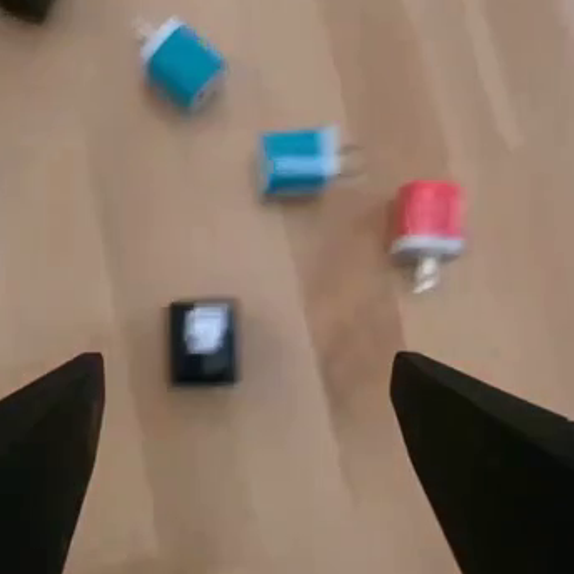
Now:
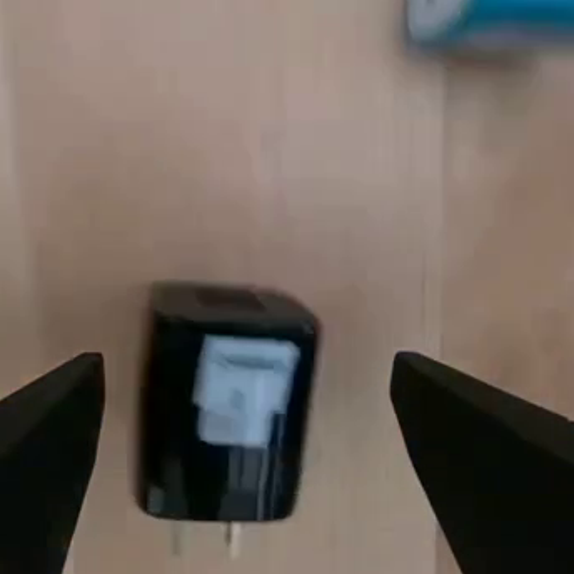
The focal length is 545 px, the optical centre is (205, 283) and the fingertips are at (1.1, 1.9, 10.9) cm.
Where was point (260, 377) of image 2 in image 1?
[213, 322]
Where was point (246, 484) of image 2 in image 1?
[211, 368]
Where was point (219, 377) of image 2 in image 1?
[194, 325]
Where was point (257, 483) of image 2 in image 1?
[218, 363]
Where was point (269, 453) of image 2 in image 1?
[220, 354]
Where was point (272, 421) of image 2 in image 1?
[220, 339]
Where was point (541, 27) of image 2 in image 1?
[300, 186]
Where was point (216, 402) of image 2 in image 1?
[196, 331]
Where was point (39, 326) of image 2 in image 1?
[118, 330]
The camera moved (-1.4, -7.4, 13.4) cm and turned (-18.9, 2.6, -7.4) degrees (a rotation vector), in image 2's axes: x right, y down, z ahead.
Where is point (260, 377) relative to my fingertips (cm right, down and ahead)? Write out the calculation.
Match in image 1: (213, 322)
Lens distortion: small
Corrected for the turn = (213, 322) rotated by (18.9, -2.6, 7.4) degrees = (195, 138)
Shift in y = 138 - 377 = -239 px
Pixels from centre = 138 - 283 = -145 px
Depth = (focal length · move down - pixels from centre · move ahead) / shift = (545 · (-7.4) - (-145) · 13.4) / (-239) = (-4033 - (-1943)) / (-239) = -2090 / (-239) = 8.7 cm
Right of the camera = (x - centre x) · depth / focal length = (260 - 205) · 8.7 / 545 = 0.9 cm
Down from the camera = (y - centre y) · depth / focal length = (377 - 283) · 8.7 / 545 = 1.5 cm
From the fingertips = (right, down, depth) - fingertips = (0.9, 1.5, 8.7) - (1.1, 1.9, 10.9) = (-0.2, -0.4, -2.2) cm
Would closing now pinch that exact spot? maybe
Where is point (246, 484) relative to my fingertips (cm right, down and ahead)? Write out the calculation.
Match in image 1: (211, 368)
Lens distortion: small
Corrected for the turn = (211, 368) rotated by (18.9, -2.6, 7.4) degrees = (187, 185)
Shift in y = 185 - 484 = -299 px
Pixels from centre = 185 - 283 = -98 px
Depth = (focal length · move down - pixels from centre · move ahead) / shift = (545 · (-7.4) - (-98) · 13.4) / (-299) = (-4033 - (-1313.2)) / (-299) = -2719.8 / (-299) = 9.1 cm
Right of the camera = (x - centre x) · depth / focal length = (246 - 205) · 9.1 / 545 = 0.7 cm
Down from the camera = (y - centre y) · depth / focal length = (484 - 283) · 9.1 / 545 = 3.4 cm
From the fingertips = (right, down, depth) - fingertips = (0.7, 3.4, 9.1) - (1.1, 1.9, 10.9) = (-0.4, 1.5, -1.8) cm
Would closing now pinch that exact spot? yes
